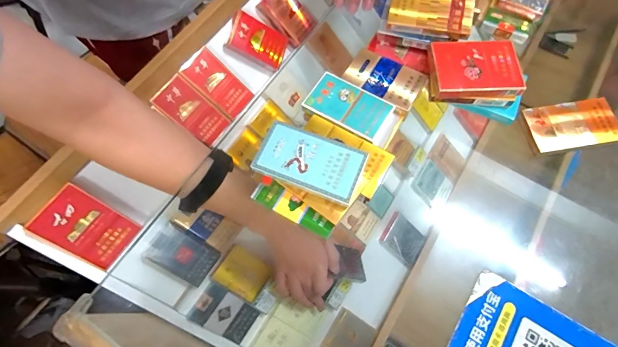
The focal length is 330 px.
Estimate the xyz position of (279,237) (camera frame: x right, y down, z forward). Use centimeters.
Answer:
(-3.9, 8.7, 45.3)

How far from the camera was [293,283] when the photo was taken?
489 millimetres

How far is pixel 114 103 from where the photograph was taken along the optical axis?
1.118 feet

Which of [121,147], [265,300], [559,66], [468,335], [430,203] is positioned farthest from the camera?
[559,66]

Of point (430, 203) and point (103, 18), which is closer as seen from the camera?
point (103, 18)

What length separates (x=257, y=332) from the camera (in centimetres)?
51.2

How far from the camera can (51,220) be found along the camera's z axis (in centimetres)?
40.8

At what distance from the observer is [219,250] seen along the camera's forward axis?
19.39 inches

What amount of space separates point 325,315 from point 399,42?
0.44 m

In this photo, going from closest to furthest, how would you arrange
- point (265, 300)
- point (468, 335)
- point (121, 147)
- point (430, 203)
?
point (468, 335)
point (121, 147)
point (265, 300)
point (430, 203)

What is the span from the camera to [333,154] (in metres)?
0.32

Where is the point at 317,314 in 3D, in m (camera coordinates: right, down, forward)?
(0.015, 0.235, 0.556)

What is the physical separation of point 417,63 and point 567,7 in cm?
95.9

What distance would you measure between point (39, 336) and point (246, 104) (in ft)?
3.62

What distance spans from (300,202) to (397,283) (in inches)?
15.61

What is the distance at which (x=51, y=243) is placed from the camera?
1.352ft

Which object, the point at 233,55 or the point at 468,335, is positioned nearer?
the point at 468,335

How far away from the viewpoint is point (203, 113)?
494mm

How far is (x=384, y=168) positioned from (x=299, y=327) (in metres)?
0.34

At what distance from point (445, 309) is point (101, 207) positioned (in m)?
0.66

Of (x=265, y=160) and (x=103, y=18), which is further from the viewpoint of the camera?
(x=103, y=18)

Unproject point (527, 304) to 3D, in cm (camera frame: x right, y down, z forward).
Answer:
(20.4, 12.3, 30.1)

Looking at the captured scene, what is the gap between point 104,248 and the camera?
43.9 centimetres
